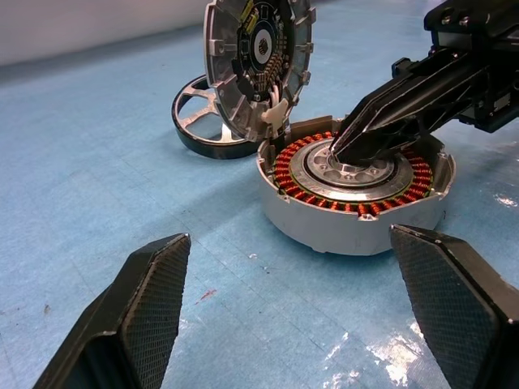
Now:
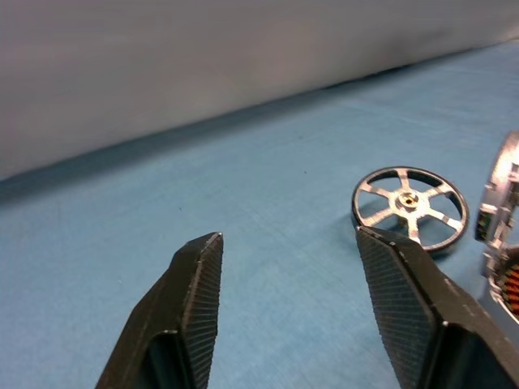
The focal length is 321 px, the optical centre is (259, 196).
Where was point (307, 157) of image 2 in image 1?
[162, 80]
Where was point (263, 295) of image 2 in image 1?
[61, 201]
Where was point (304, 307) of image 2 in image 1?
[101, 207]
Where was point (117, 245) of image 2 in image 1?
out of view
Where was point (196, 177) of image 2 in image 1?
[29, 104]
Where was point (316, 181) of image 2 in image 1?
[162, 100]
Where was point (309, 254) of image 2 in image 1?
[127, 162]
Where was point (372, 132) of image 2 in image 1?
hidden
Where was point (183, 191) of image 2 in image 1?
[7, 117]
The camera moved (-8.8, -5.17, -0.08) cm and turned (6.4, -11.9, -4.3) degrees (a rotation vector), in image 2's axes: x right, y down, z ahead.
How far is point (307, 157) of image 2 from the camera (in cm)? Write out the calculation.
Same point in image 1: (162, 80)
Lens distortion: small
Corrected for the turn = (162, 80) rotated by (-6.4, 11.9, 4.3) degrees = (240, 119)
Shift in x = 240 - 307 = -67 px
Pixels from centre = 240 - 259 = -19 px
Depth = (focal length * move right - pixels from centre * move ahead) / shift = (321 * (-8.8) - (-19) * (-0.08)) / (-67) = (-2824.8 - 1.52) / (-67) = -2826.32 / (-67) = 42.2 cm
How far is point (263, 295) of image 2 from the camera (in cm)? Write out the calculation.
Same point in image 1: (61, 201)
Lens distortion: small
Corrected for the turn = (61, 201) rotated by (-6.4, 11.9, 4.3) degrees = (142, 224)
Shift in x = 142 - 263 = -121 px
Pixels from centre = 142 - 259 = -117 px
Depth = (focal length * move right - pixels from centre * move ahead) / shift = (321 * (-8.8) - (-117) * (-0.08)) / (-121) = (-2824.8 - 9.36) / (-121) = -2834.16 / (-121) = 23.4 cm
